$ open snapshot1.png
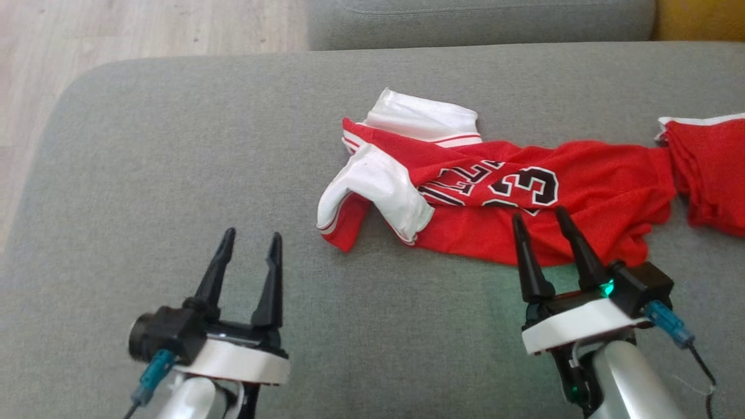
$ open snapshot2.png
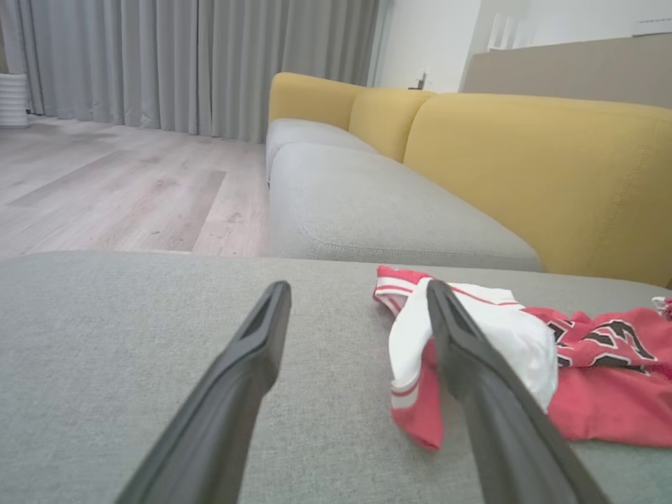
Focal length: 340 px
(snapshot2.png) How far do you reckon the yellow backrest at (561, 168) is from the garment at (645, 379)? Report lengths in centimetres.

64 cm

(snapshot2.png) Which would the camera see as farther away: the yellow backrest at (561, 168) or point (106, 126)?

point (106, 126)

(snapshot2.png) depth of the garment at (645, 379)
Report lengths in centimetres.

25 cm

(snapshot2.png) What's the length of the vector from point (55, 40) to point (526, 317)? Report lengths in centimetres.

394 cm

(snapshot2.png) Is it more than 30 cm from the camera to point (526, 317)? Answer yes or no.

no

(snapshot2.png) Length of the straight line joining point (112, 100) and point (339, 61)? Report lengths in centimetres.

205 cm

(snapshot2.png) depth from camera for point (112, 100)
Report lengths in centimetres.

308 cm

